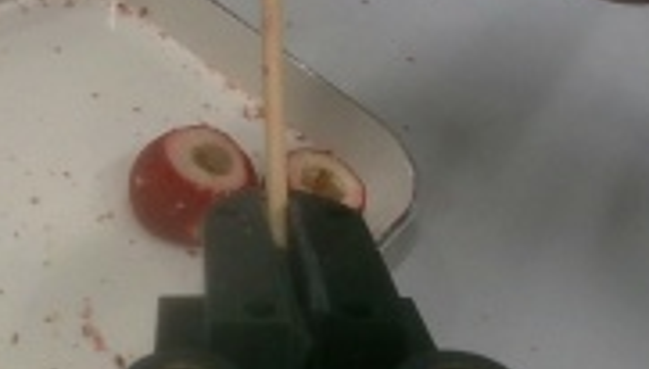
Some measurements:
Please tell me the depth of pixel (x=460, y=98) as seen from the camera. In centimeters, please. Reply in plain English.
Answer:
Approximately 30.4 cm.
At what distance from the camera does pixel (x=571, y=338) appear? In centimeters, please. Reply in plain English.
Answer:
It's 23.4 cm away.
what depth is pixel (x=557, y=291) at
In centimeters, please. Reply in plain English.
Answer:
Depth: 24.6 cm.
